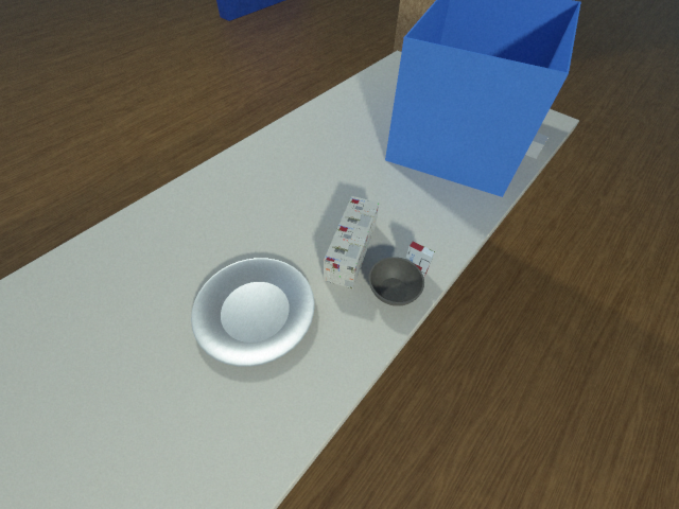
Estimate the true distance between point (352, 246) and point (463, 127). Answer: 316 mm.
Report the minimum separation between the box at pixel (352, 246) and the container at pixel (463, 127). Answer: 187 mm.
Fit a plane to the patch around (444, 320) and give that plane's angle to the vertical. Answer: 90°.
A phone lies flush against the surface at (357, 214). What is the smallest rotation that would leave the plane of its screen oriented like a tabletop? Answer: 0°.
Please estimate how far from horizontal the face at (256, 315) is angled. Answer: 0°.
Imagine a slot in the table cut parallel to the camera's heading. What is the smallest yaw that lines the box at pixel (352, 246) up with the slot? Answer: 16°.
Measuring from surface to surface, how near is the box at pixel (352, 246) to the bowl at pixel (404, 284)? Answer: 20 mm.
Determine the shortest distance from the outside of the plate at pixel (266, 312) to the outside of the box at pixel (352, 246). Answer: 28 mm.
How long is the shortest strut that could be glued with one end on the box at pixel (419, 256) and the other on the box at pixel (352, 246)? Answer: 69 mm.
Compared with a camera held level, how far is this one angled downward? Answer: 53°.
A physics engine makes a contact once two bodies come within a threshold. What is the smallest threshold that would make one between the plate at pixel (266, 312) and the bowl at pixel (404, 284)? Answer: 90 mm.
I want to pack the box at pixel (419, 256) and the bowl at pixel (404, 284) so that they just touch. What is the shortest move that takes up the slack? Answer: 6 mm.
